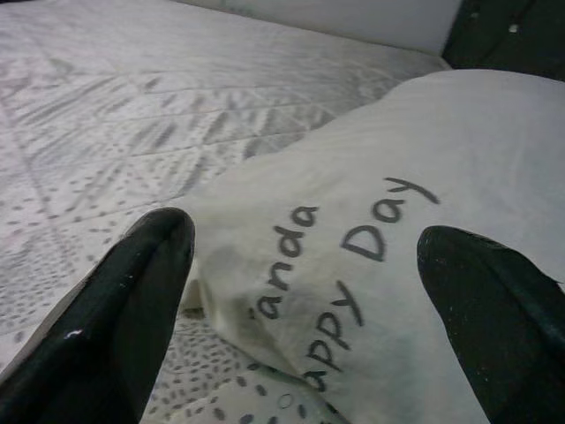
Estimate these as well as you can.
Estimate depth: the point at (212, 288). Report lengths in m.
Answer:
Depth: 0.236 metres.
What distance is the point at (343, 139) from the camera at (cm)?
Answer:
It's roughly 26.5 centimetres from the lens.
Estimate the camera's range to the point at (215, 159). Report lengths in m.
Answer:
The depth is 0.466 metres.
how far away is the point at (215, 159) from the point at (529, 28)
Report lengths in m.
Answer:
Roughly 0.770 metres.
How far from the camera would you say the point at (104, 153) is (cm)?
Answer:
43.5 centimetres, roughly.
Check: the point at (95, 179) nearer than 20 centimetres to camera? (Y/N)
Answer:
N
